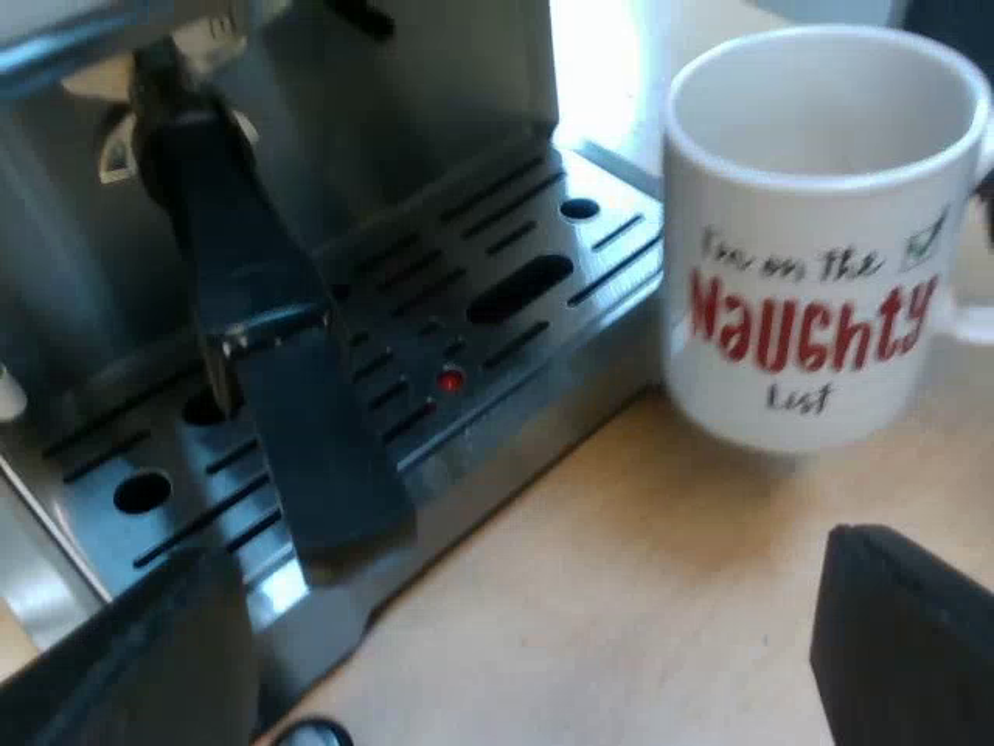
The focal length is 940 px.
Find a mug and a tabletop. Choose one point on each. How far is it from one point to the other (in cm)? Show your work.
Mug: at (808, 247), depth ~ 23.6 cm
Tabletop: at (622, 560), depth ~ 37.0 cm
Difference across the image ~ 10.6 cm
Depth difference = 37.0 - 23.6 = 13.4 cm
Total distance = sqrt(difference across the image**2 + depth difference**2) = sqrt(10.6**2 + 13.4**2) = 17.1 cm
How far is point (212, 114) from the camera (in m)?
0.22
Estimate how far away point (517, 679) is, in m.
0.34
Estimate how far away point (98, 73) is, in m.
0.22
